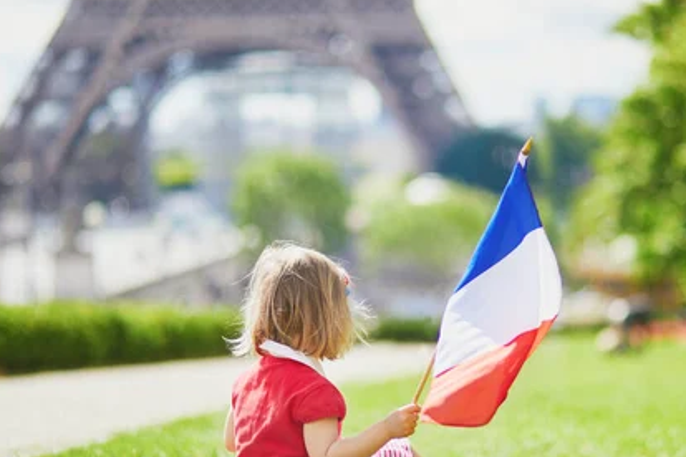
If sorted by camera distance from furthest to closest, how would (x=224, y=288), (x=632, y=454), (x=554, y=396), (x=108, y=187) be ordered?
1. (x=108, y=187)
2. (x=224, y=288)
3. (x=554, y=396)
4. (x=632, y=454)

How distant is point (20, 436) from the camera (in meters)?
8.56

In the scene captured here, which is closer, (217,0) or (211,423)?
(211,423)

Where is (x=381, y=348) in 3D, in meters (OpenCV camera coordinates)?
(0.92, 2.84, 29.62)

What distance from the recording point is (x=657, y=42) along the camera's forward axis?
82.7 feet

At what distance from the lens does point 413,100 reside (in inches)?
1861

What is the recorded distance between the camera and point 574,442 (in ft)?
26.7

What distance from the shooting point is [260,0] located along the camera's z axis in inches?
1918

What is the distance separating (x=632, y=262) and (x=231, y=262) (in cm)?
1903

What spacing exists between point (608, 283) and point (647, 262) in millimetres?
27051

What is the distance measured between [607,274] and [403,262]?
957 cm

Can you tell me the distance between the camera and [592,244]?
1991 inches

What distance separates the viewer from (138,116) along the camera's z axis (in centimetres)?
5298

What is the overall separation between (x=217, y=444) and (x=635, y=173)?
65.8 feet

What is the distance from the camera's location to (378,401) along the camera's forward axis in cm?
1184

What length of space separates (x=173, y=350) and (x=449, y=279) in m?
34.5

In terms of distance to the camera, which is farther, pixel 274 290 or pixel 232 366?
pixel 232 366

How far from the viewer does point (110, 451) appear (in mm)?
7113

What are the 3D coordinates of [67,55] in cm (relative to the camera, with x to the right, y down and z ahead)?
(-1034, -649, 4788)

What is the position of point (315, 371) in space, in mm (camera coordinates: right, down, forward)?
(-85, 448, 3931)

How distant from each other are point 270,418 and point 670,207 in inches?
909

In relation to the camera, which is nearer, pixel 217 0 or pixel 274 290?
pixel 274 290

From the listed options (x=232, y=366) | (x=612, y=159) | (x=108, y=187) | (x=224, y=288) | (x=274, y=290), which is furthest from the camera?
(x=108, y=187)
